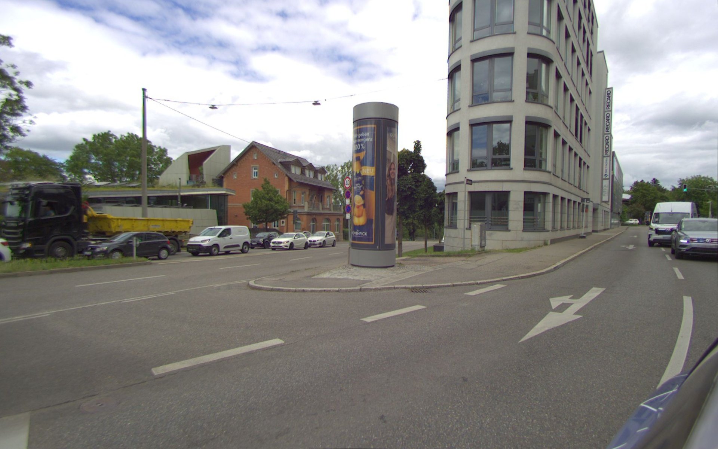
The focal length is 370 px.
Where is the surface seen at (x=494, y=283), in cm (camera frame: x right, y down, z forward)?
(337, 146, 890)

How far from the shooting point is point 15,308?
784 cm

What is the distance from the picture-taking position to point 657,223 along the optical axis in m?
22.0

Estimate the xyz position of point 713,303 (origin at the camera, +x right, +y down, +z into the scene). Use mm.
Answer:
(6284, 1405, 6488)

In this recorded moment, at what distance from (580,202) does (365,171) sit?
24661mm

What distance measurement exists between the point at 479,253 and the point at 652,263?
5.51 meters

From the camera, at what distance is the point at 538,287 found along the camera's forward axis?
8199 millimetres

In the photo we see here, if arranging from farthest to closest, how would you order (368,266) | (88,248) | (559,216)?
(559,216) → (88,248) → (368,266)

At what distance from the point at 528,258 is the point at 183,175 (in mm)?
49438

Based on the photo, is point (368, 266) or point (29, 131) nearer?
point (368, 266)

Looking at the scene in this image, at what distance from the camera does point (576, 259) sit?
13.5m

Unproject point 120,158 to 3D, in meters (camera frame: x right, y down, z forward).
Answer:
(-36.00, -9.19, 57.09)

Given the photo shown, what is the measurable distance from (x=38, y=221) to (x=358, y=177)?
15.8 m

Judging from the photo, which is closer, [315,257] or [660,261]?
[660,261]

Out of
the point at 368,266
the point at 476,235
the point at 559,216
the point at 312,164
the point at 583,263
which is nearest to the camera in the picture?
the point at 368,266

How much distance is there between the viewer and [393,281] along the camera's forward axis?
9.31 m

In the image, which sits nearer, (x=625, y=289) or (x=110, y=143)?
(x=625, y=289)

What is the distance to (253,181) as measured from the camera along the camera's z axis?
51649 millimetres

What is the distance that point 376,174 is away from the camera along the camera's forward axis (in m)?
11.0

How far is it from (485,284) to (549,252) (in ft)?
24.6

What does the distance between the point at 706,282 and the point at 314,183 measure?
47.9m

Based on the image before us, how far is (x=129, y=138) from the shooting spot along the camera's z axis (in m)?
61.6

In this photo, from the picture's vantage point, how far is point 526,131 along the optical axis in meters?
19.2
